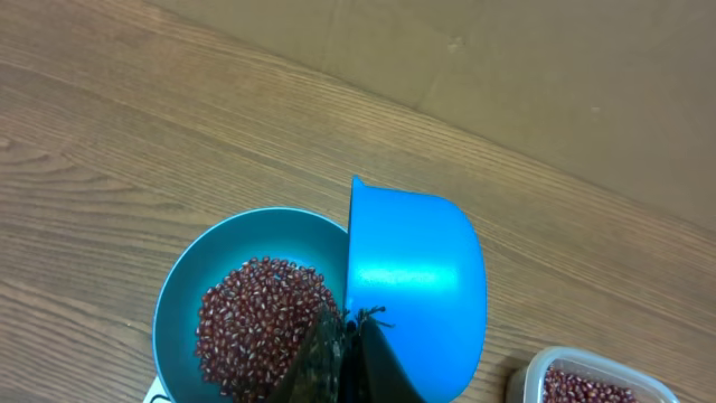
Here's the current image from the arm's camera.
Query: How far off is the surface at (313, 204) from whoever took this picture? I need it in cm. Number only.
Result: 41.6
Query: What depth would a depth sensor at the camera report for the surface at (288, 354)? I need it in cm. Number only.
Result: 29.0
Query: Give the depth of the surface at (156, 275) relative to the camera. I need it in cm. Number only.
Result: 34.4
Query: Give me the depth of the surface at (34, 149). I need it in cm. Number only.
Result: 37.0
